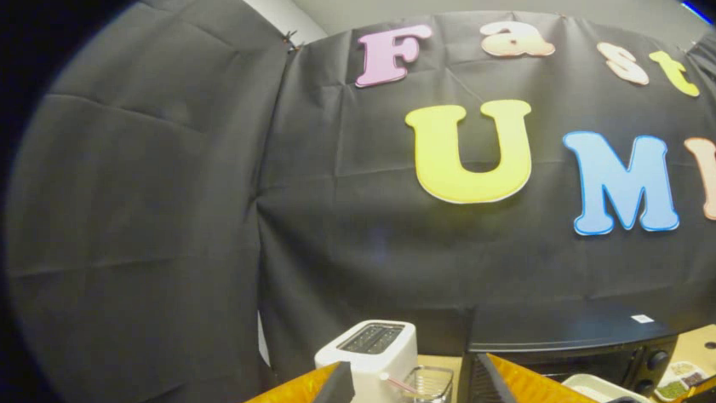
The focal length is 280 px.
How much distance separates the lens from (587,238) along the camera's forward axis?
48.1 cm

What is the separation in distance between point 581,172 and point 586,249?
22.7 centimetres

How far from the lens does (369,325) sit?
1.622 ft

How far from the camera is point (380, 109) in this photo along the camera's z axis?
827mm

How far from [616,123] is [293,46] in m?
1.47

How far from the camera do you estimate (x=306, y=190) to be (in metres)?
0.82

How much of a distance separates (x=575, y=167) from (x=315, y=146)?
770 millimetres

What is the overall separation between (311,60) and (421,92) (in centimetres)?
62.0

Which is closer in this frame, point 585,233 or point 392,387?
point 392,387

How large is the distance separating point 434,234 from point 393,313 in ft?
0.86

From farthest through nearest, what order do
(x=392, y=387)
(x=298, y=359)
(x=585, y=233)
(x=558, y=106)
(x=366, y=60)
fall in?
(x=366, y=60), (x=298, y=359), (x=558, y=106), (x=585, y=233), (x=392, y=387)

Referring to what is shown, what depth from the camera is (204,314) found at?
579mm

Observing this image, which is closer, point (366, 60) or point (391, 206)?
point (391, 206)

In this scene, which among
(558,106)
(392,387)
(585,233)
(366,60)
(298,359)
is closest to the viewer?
(392,387)

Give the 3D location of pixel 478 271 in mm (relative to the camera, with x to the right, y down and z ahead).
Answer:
(288, 188, 590)

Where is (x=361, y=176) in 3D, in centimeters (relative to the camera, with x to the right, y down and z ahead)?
(0.8, -8.0, 77.1)

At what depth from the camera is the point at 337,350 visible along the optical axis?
376mm

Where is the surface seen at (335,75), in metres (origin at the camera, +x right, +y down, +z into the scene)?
(-0.107, -0.569, 0.978)

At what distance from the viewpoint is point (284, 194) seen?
837 mm

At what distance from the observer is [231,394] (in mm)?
526

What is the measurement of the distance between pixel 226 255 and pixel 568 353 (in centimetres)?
79.8

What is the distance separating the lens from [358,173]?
30.67 inches

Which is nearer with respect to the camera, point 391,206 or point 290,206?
point 391,206
